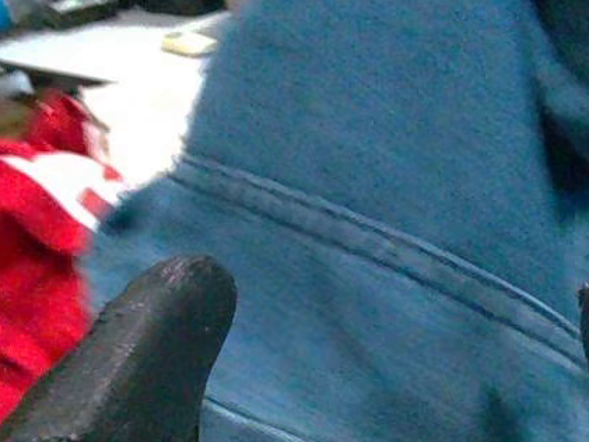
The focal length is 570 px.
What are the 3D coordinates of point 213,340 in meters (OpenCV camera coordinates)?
(-0.013, 0.020, 0.093)

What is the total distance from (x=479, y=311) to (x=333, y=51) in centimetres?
7.1

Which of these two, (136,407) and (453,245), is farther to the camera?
(453,245)

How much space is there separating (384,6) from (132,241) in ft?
0.282

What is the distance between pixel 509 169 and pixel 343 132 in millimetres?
40

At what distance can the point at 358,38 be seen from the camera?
0.451 ft

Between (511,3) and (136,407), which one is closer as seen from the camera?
(136,407)

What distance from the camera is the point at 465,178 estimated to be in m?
0.129

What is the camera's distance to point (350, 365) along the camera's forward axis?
130 millimetres

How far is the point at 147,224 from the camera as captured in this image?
0.480 ft

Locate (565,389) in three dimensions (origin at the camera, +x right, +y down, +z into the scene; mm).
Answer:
(63, 39, 123)

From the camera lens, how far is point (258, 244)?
0.451ft

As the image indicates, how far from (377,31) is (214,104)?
4.4 centimetres

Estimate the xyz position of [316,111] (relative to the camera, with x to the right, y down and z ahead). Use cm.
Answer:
(0.5, -2.6, 13.6)

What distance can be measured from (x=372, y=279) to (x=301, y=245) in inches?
0.74

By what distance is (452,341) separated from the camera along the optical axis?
0.125m

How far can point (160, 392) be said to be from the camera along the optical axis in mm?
72

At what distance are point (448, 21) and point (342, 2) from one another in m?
0.027

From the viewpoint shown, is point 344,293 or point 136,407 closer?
point 136,407

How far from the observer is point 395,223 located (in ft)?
0.423

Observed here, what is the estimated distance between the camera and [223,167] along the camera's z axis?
14.0 cm
